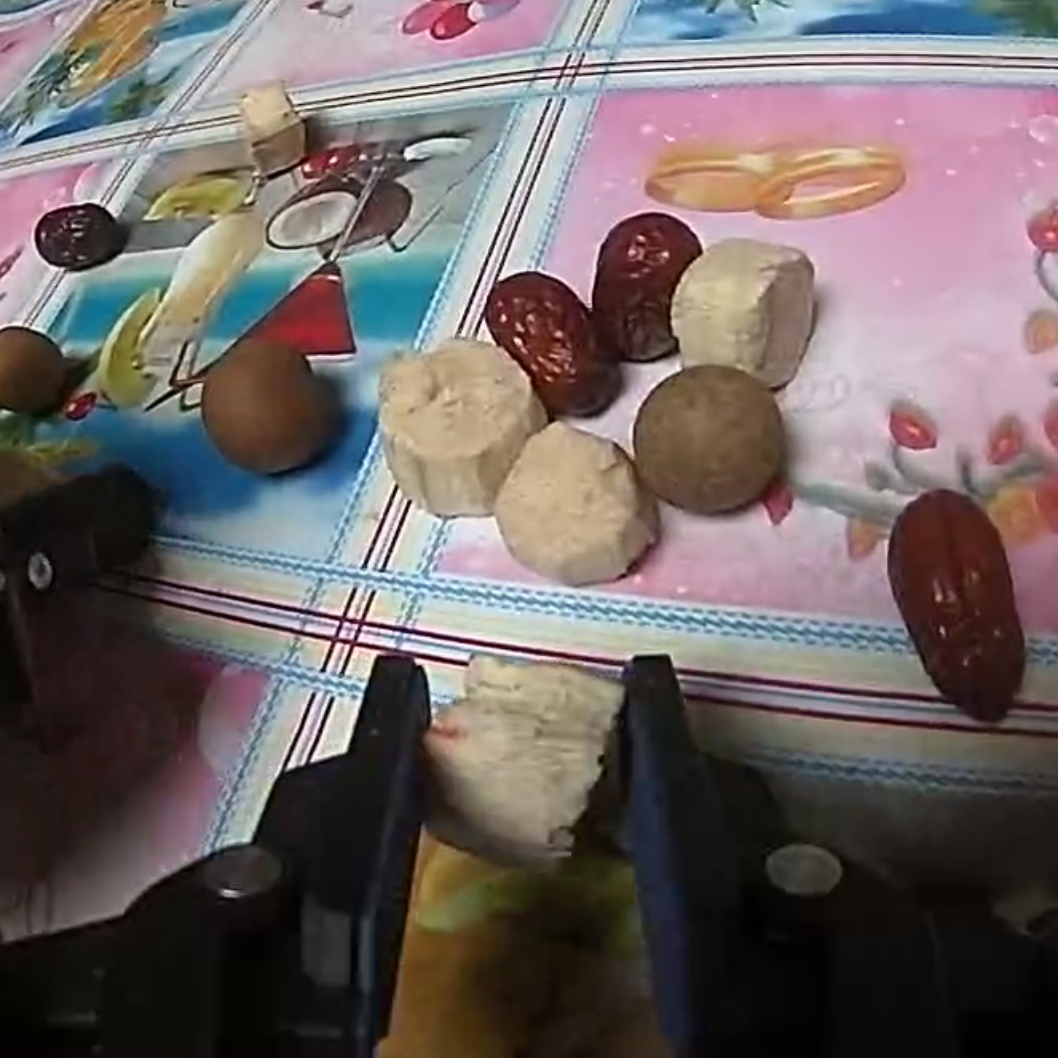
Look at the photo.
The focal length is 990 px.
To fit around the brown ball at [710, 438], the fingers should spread 0.9 inches.
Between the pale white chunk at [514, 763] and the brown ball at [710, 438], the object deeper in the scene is the brown ball.
